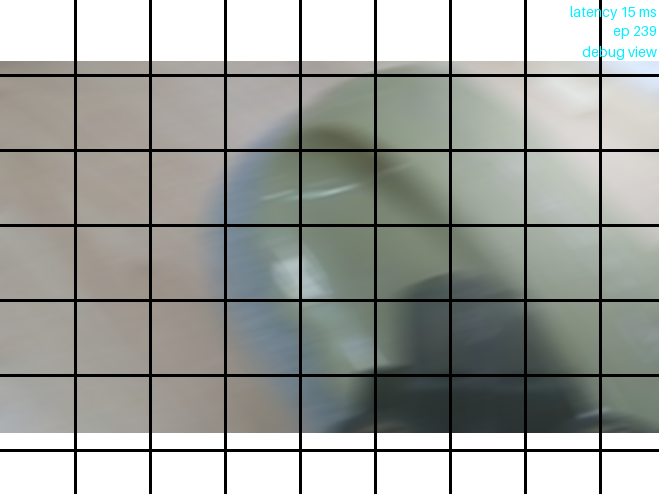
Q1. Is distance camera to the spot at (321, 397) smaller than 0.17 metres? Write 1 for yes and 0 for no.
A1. 1

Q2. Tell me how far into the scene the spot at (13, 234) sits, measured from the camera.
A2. around 0.163 metres

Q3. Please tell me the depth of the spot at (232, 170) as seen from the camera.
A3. around 0.172 metres

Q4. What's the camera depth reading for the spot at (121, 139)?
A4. around 0.179 metres

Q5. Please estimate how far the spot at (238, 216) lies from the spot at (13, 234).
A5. around 0.052 metres

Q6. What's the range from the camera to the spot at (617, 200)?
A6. around 0.165 metres

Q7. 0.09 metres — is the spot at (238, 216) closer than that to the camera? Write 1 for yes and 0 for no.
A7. 0

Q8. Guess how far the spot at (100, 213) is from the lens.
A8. around 0.166 metres

